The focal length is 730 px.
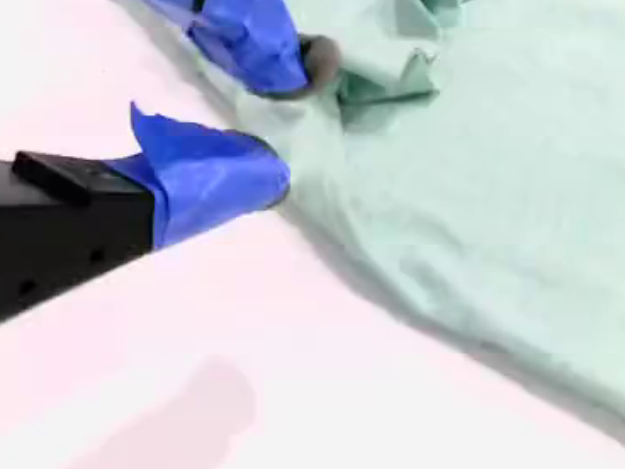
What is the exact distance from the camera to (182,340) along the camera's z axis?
6.45 inches

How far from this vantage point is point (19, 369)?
159mm

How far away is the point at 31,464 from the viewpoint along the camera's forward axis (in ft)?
0.470

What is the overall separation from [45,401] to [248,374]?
40mm

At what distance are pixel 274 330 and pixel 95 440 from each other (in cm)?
4.2

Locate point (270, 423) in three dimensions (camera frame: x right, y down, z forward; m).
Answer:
(-0.008, 0.040, 0.148)

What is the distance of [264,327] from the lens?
16.6cm

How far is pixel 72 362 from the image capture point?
6.31 inches

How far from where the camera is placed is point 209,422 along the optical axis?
0.487 feet

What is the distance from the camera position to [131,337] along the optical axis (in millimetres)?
165

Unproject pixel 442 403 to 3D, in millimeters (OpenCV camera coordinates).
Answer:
(26, 37, 150)

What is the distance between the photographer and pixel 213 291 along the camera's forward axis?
6.86 inches

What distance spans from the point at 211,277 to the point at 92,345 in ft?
0.100

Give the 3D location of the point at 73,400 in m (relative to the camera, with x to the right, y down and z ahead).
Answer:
(-0.047, 0.035, 0.153)

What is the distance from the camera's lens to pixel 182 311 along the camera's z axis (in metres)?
0.170
